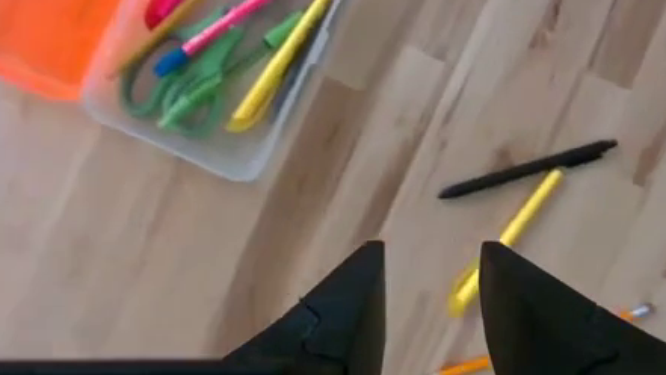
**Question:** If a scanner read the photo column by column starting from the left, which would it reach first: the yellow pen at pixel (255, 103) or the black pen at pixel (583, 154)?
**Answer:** The yellow pen

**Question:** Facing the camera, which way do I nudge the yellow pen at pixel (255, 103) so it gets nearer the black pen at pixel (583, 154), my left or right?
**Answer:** Left

